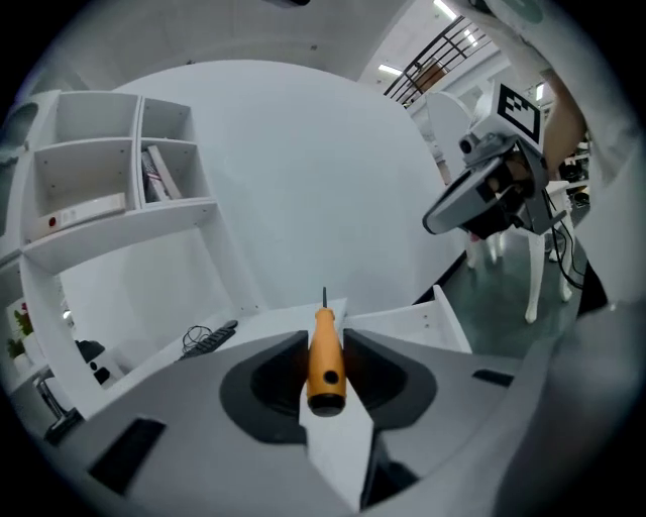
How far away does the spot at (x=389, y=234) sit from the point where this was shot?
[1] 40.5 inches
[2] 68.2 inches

[1]

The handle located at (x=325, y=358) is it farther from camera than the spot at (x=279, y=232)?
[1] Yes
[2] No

[2]

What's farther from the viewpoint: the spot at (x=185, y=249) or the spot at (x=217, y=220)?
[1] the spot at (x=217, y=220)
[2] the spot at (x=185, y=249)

[2]

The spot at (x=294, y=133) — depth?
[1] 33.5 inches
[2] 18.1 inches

[1]

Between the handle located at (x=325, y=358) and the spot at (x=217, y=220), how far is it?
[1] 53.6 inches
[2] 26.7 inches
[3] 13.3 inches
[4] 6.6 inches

[2]

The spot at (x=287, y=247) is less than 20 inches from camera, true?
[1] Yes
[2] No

[2]

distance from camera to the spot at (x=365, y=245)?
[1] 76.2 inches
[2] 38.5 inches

[2]

